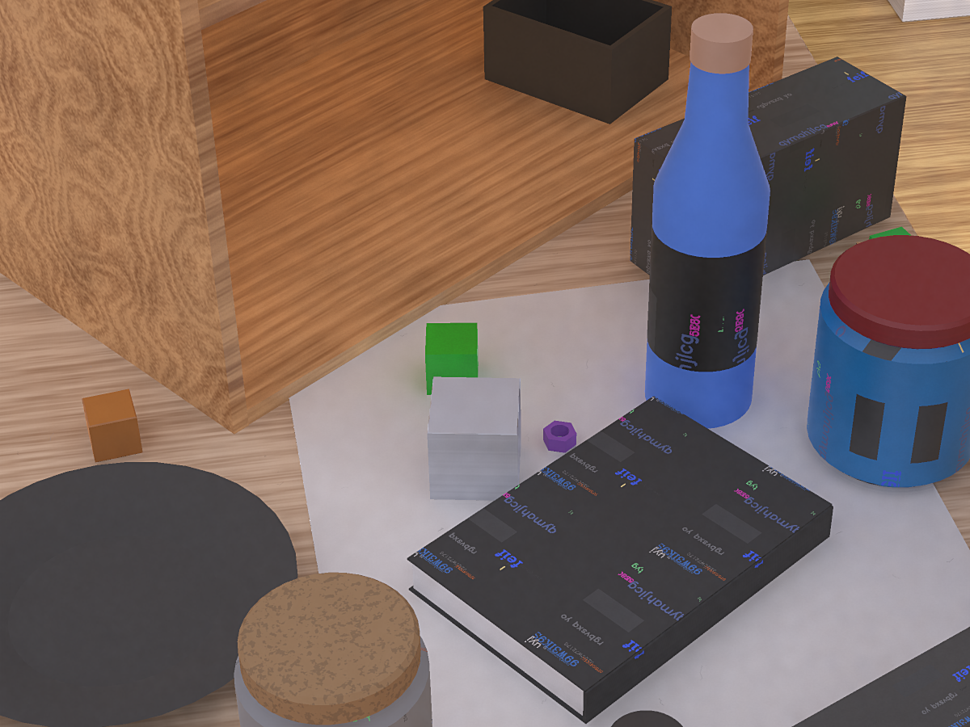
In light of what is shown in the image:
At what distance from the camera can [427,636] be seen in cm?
95.0

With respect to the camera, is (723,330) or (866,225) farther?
(866,225)

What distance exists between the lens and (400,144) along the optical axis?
4.231ft

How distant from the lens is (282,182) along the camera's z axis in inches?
49.40

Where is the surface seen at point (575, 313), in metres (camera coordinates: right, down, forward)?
(0.054, -0.030, 1.155)

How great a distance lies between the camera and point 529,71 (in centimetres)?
132.4

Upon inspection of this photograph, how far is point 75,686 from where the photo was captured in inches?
36.38

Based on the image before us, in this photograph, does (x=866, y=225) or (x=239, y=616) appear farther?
(x=866, y=225)

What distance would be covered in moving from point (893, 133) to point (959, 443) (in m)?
0.25

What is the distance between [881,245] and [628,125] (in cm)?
32.3

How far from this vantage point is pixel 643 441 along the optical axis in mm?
1028

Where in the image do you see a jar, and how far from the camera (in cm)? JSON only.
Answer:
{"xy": [332, 657], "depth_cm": 74.4}

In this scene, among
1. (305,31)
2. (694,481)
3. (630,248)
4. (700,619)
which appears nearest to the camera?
(700,619)

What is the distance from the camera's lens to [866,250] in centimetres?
101.3

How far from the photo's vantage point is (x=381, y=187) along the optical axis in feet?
4.10

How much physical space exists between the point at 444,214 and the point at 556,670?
40.3cm

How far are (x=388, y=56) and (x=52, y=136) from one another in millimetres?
370

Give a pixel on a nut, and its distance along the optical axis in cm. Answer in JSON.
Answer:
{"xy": [559, 436], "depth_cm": 106.6}

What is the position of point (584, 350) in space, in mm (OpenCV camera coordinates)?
(57, -8, 1126)
